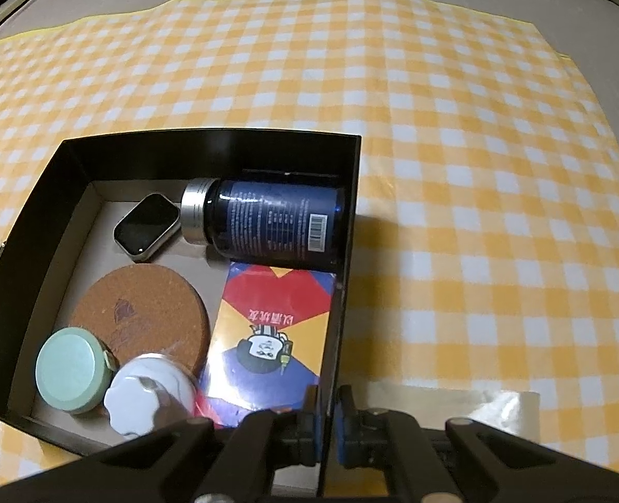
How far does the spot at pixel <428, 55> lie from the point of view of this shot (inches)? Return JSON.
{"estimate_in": 13.0}
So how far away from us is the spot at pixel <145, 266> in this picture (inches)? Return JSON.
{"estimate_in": 8.1}
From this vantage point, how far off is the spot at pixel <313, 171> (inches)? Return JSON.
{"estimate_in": 8.0}
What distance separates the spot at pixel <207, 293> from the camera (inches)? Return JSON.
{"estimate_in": 8.0}
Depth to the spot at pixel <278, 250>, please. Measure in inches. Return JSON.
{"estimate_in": 7.2}
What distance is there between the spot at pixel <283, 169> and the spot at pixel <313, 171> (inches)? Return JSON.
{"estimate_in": 0.6}
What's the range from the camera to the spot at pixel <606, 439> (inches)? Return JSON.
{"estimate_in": 6.3}
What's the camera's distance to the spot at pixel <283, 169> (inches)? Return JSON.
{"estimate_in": 8.1}
